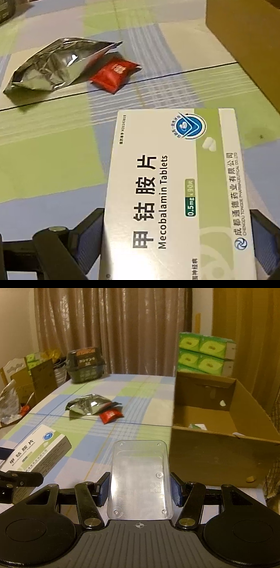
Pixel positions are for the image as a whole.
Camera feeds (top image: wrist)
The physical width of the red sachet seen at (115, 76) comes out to 4 cm.
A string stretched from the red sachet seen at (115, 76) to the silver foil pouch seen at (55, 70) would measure 9 cm.
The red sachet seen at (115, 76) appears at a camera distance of 43 cm.
